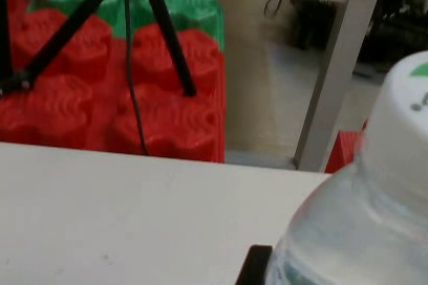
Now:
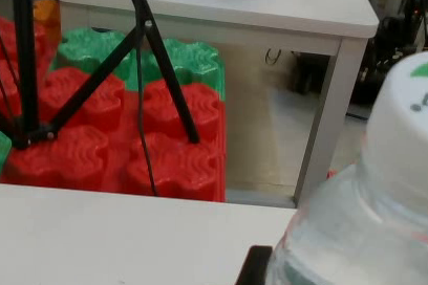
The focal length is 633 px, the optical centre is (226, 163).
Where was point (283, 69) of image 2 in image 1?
[283, 23]
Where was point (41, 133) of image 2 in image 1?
[14, 82]
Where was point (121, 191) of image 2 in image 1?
[107, 149]
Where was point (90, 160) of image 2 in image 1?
[72, 114]
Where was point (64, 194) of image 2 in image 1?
[39, 152]
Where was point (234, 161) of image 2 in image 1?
[230, 120]
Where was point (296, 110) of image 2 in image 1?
[296, 66]
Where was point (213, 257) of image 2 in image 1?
[213, 227]
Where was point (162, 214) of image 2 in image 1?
[153, 176]
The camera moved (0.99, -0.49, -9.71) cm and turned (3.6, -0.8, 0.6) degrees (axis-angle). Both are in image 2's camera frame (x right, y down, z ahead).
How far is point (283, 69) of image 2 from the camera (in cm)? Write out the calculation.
In image 1: (283, 23)
Lens distortion: small
Without the rotation = (283, 23) rotated by (-3.6, 0.8, -0.6) degrees = (290, 63)
Disparity in x = 290 − 283 = 7 px, too small to triangulate
Estimated depth ≈ 216.8 cm
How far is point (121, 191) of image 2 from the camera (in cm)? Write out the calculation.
In image 1: (107, 149)
Lens distortion: small
Without the rotation = (107, 149) rotated by (-3.6, 0.8, -0.6) degrees = (116, 190)
Disparity in x = 116 − 121 = -5 px, too small to triangulate
Estimated depth ≈ 83.9 cm
